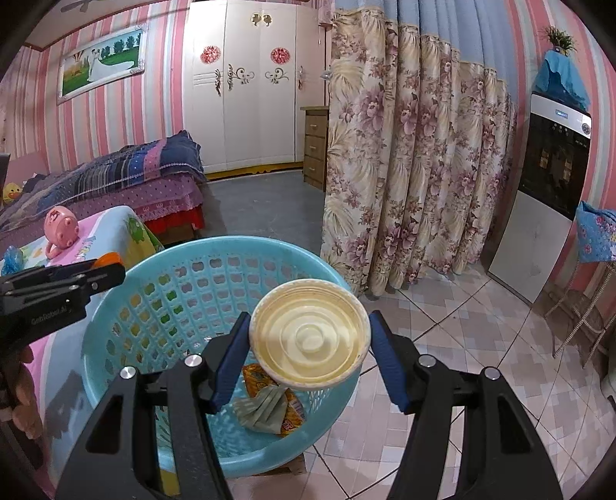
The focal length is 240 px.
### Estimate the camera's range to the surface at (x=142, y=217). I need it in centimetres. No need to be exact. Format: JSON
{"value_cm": 94}

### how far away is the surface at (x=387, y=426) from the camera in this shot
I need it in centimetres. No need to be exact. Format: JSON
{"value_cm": 50}

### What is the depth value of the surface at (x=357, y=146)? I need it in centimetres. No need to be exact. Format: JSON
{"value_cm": 53}

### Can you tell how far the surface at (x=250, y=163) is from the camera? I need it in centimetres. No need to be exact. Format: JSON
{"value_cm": 242}

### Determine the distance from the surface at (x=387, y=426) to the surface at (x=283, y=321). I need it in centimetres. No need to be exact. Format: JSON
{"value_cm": 62}

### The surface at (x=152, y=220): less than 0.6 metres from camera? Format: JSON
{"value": false}

